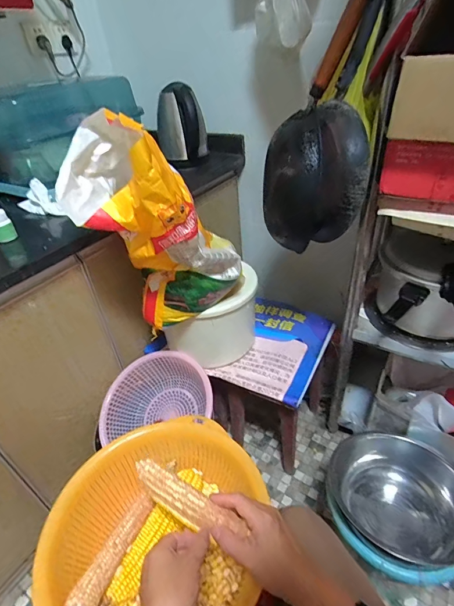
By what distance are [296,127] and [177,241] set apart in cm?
31.3

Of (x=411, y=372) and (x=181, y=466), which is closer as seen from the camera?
(x=181, y=466)

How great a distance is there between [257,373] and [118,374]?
0.41 m

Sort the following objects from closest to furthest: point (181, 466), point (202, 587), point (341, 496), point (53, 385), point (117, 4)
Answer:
point (202, 587) → point (181, 466) → point (341, 496) → point (53, 385) → point (117, 4)

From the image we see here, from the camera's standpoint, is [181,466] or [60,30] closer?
[181,466]

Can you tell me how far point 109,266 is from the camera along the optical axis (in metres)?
0.88

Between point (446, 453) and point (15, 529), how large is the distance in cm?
109.2

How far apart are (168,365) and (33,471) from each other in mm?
415

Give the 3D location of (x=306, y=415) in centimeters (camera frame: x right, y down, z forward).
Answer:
(29.7, 41.8, 128.4)

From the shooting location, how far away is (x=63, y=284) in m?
0.81

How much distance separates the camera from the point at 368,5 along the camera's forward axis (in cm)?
57.7

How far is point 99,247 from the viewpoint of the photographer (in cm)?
83.1

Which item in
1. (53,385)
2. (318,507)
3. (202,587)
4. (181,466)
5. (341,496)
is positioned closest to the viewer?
(202,587)

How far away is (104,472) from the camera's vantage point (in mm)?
566

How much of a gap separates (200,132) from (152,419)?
84.3 centimetres

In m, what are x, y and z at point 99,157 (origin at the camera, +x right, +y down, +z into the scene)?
(-0.260, -0.296, 0.712)

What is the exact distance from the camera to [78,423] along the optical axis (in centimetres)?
97.2

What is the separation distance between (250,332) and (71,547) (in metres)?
0.70

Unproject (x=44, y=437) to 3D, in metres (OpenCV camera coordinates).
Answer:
(-0.463, 0.340, 0.893)

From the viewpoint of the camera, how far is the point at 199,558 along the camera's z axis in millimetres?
364

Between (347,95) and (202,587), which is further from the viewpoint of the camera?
(347,95)

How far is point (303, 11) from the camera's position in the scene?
30.73 inches

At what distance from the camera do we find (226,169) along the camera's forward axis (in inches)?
47.14
